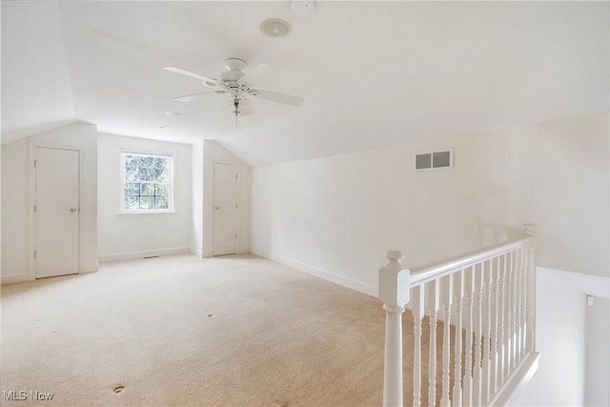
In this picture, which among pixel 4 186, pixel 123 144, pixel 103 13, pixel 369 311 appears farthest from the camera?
pixel 123 144

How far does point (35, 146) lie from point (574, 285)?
22.2 ft

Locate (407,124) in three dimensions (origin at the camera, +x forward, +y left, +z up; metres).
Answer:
(3.07, -1.13, 0.87)

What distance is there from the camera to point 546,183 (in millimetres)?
2365

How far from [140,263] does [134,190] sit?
149cm

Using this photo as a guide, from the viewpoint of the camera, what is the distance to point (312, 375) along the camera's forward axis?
6.86 ft

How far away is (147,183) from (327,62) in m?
4.96

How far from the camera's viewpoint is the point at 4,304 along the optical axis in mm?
3277

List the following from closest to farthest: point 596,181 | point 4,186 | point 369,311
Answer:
point 596,181 → point 369,311 → point 4,186

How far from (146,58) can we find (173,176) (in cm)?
408

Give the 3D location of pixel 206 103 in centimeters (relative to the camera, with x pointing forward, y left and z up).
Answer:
(340, 120, 122)

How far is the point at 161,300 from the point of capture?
3.46 meters

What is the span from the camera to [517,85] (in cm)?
221

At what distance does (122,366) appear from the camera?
2154 mm

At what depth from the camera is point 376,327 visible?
2.83 meters

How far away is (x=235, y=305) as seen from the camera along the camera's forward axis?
3.35 m

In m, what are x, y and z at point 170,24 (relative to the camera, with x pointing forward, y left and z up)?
(1.83, 0.88, 1.17)

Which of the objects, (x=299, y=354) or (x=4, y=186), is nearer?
(x=299, y=354)

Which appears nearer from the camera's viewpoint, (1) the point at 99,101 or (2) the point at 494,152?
(2) the point at 494,152

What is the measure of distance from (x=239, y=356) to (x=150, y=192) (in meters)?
4.67

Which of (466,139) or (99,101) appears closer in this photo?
(466,139)

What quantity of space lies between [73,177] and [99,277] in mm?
1654

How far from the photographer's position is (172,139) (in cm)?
566
